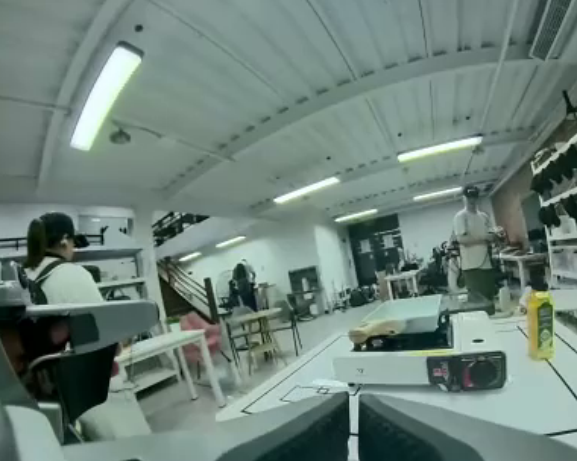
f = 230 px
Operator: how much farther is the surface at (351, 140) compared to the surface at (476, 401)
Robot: 321.0 centimetres
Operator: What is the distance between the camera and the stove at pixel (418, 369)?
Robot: 33.1 centimetres
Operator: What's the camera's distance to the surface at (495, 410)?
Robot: 19.3 centimetres
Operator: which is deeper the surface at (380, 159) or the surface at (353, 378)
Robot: the surface at (380, 159)
